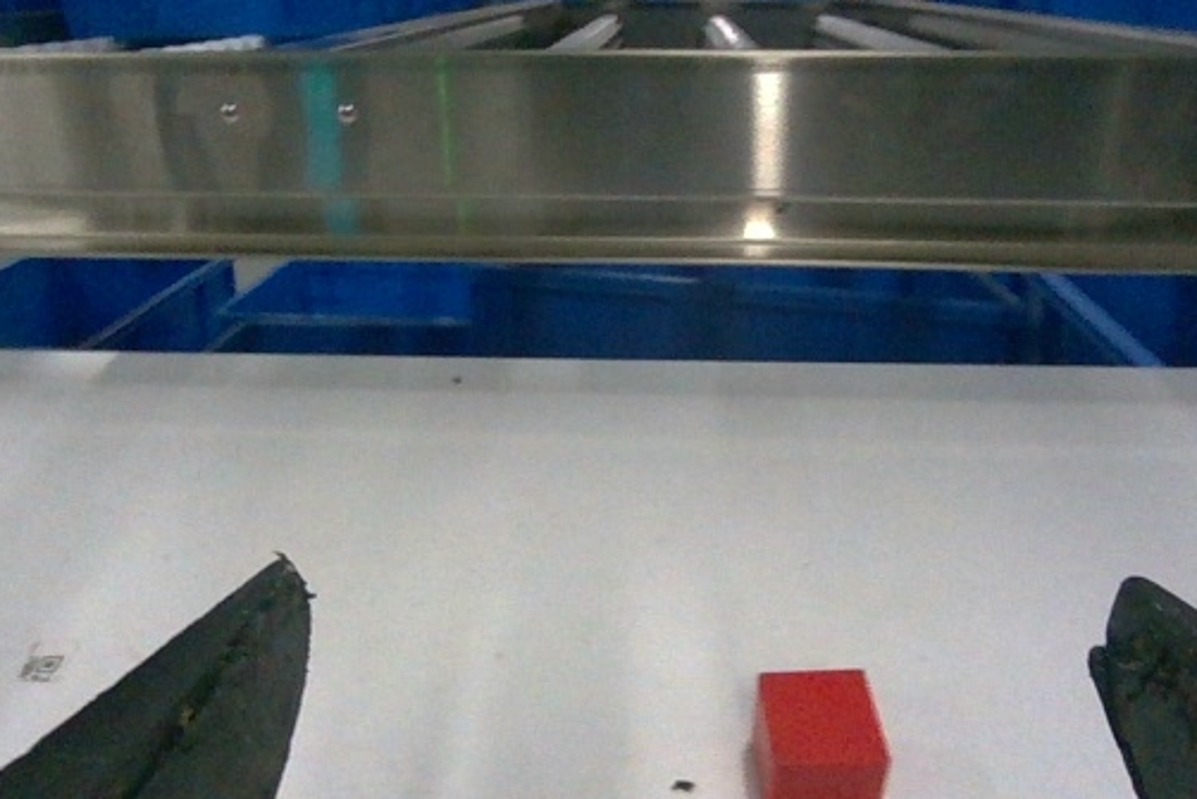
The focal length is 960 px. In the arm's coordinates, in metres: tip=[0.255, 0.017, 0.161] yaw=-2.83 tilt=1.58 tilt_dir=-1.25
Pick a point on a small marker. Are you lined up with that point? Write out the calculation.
Small marker: pixel (41, 664)
Where the gripper would land if it went straight down: below the picture
Gap right in the picture ~ -0.237 m
Gap up in the picture ~ 0.182 m
Picture right, in the arm's axes = (cos(yaw), sin(yaw)) = (cos(-2.83), sin(-2.83)) = (-0.952, -0.307)
Picture up, in the arm's axes = (-sin(yaw), cos(yaw)) = (0.307, -0.952)
Move = gap right * picture right + gap up * picture up = -0.237 * (-0.952, -0.307) + 0.182 * (0.307, -0.952) = (0.281, -0.101) m
Goal = tip + move = (0.255, 0.017) + (0.281, -0.101) = (0.536, -0.084) m
Distance to move = sqrt(0.281**2 + (-0.101)**2) = 0.299 m
Lined up (within 0.02 m)? 0.299 >= 0.02, so no
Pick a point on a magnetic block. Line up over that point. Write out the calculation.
Magnetic block: pixel (819, 747)
Where the gripper would land if it went straight down: below the picture
Gap right in the picture ~ 0.048 m
Gap up in the picture ~ 0.120 m
Picture right, in the arm's axes = (cos(yaw), sin(yaw)) = (cos(-2.83), sin(-2.83)) = (-0.952, -0.307)
Picture up, in the arm's axes = (-sin(yaw), cos(yaw)) = (0.307, -0.952)
Move = gap right * picture right + gap up * picture up = 0.048 * (-0.952, -0.307) + 0.120 * (0.307, -0.952) = (-0.009, -0.129) m
Goal = tip + move = (0.255, 0.017) + (-0.009, -0.129) = (0.246, -0.112) m
Distance to move = sqrt((-0.009)**2 + (-0.129)**2) = 0.129 m
Lined up before moving (within 0.02 m)? 0.129 >= 0.02, so no
